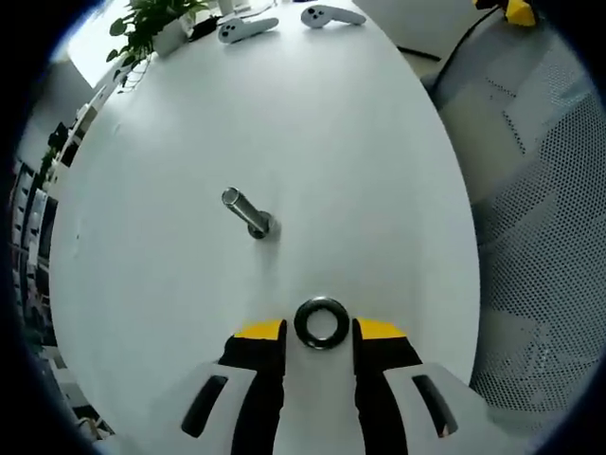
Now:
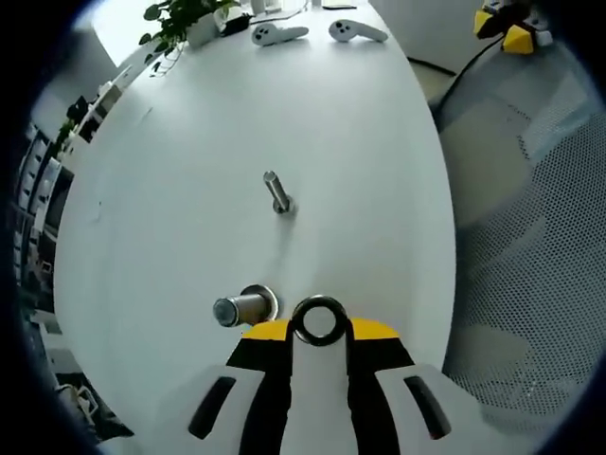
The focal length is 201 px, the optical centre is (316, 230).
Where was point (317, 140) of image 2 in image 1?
[297, 138]
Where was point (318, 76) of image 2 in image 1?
[293, 67]
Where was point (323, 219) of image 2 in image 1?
[313, 235]
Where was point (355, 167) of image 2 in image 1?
[346, 165]
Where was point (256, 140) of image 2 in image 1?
[226, 147]
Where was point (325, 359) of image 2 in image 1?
[333, 395]
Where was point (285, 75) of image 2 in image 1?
[257, 71]
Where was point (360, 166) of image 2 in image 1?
[352, 163]
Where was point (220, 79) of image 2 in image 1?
[189, 85]
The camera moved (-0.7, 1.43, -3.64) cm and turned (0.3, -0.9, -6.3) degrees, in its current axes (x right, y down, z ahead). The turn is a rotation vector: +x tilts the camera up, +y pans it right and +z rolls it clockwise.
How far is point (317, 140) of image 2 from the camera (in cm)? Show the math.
Same point in image 1: (297, 138)
Lens distortion: too large to triangulate
Depth by eye ≈ 21.0 cm
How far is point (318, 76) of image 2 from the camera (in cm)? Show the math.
Same point in image 1: (293, 67)
Lens distortion: too large to triangulate
Depth by eye ≈ 24.9 cm
